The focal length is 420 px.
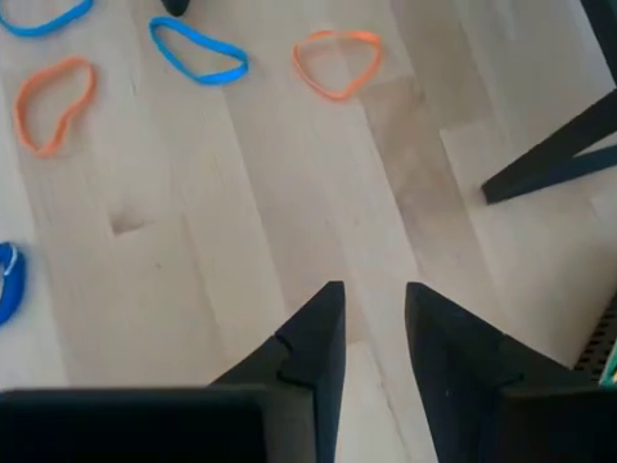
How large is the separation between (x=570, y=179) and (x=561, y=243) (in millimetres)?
49

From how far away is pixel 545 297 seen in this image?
11.06 inches

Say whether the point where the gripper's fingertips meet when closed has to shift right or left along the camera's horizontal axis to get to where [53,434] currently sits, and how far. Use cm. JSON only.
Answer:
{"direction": "left", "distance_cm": 4.1}

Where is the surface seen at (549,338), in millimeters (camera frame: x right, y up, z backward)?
(167, -75, -276)

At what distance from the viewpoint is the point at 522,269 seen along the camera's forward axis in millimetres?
284

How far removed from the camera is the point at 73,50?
30.4 cm

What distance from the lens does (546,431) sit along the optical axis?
0.153 feet

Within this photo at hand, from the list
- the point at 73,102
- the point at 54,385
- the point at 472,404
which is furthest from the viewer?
the point at 73,102

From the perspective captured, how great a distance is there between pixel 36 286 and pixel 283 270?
156mm

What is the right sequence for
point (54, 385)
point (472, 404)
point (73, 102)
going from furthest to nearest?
point (73, 102), point (54, 385), point (472, 404)

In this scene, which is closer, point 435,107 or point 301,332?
point 301,332

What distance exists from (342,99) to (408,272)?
0.132 meters

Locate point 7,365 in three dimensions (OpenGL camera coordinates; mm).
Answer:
(-184, -83, -271)

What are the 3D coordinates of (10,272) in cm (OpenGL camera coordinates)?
(-18.3, -2.5, -27.3)

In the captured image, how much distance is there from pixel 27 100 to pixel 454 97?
29.9cm

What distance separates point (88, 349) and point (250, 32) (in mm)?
241

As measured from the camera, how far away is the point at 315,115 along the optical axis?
299 mm

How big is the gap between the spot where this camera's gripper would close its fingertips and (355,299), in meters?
0.174

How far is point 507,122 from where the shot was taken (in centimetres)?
30.1

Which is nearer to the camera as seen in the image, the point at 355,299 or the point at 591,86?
the point at 355,299

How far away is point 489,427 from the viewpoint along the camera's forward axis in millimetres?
61

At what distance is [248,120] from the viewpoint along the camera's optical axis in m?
0.298

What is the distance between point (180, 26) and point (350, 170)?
16.0 centimetres

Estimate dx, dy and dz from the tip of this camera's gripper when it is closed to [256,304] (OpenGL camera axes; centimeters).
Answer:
(-5.3, -3.0, -17.0)

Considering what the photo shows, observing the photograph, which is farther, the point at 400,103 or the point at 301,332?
the point at 400,103

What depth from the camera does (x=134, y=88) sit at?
0.300 metres

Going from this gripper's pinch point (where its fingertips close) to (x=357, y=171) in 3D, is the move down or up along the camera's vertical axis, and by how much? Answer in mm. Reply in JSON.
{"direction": "up", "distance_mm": 60}
